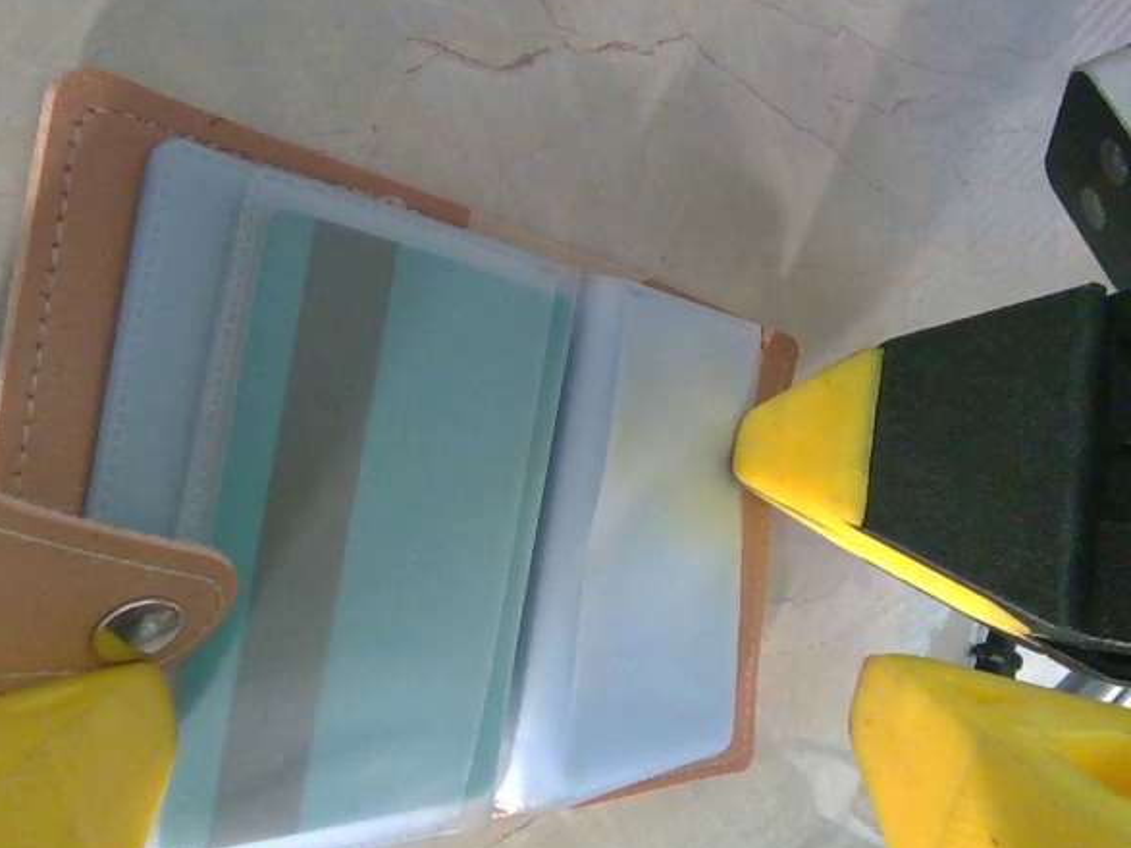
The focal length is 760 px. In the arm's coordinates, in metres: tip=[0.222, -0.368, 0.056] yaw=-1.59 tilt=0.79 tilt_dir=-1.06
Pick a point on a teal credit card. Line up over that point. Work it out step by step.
Teal credit card: pixel (399, 567)
Where the gripper would land: (396, 640)
Error right in the image ≈ 0.001 m
Error up in the image ≈ 0.011 m
Image right, in the arm's axes = (cos(yaw), sin(yaw)) = (cos(-1.59), sin(-1.59)) = (-0.019, -1.000)
Image up, in the arm's axes = (-sin(yaw), cos(yaw)) = (1.000, -0.019)
Move = error right · image right + error up · image up = 0.001 · (-0.019, -1.000) + 0.011 · (1.000, -0.019) = (0.011, -0.001) m
New position = tip + move = (0.222, -0.368) + (0.011, -0.001) = (0.233, -0.369) m
Distance to move = √(0.011² + (-0.001)²) = 0.011 m
Lined up already (within 0.02 m)? 0.011 < 0.02, so yes
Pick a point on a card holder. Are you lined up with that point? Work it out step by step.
Card holder: pixel (62, 315)
Where the gripper would land: (396, 640)
Error right in the image ≈ -0.040 m
Error up in the image ≈ 0.047 m
Image right, in the arm's axes = (cos(yaw), sin(yaw)) = (cos(-1.59), sin(-1.59)) = (-0.019, -1.000)
Image up, in the arm's axes = (-sin(yaw), cos(yaw)) = (1.000, -0.019)
Move = error right · image right + error up · image up = -0.040 · (-0.019, -1.000) + 0.047 · (1.000, -0.019) = (0.048, 0.039) m
New position = tip + move = (0.222, -0.368) + (0.048, 0.039) = (0.270, -0.329) m
Distance to move = √(0.048² + 0.039²) = 0.062 m
Lined up (within 0.02 m)? 0.062 ≥ 0.02, so no
